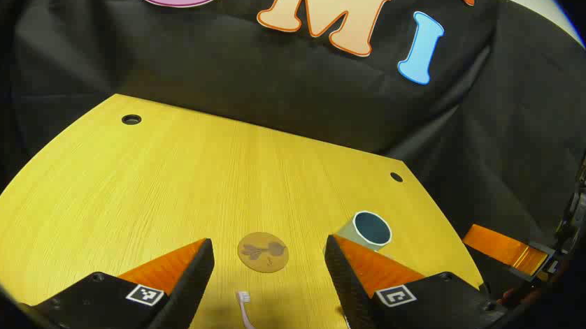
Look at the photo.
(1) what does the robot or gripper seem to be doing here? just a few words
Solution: tidying items on a desk, maybe
(2) Of pixel 327,103 and the pale green cup at 367,230, which one is farther from the camera? Tell me briefly.
Solution: Pixel 327,103 is farther.
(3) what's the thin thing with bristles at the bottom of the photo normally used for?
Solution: it's normally used for brushing teeth.
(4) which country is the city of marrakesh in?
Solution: marrakesh is in morocco.
(5) Need to know the nearer one: pixel 129,229 or the yellow desktop at 140,185. Tell me briefly.
Solution: It's pixel 129,229.
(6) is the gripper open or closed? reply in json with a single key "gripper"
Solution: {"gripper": "open"}
(7) Give the depth of the round brown coaster at 263,251 relative to the camera. A rough figure will do. Tell me briefly.
Solution: It's about 33 cm away.
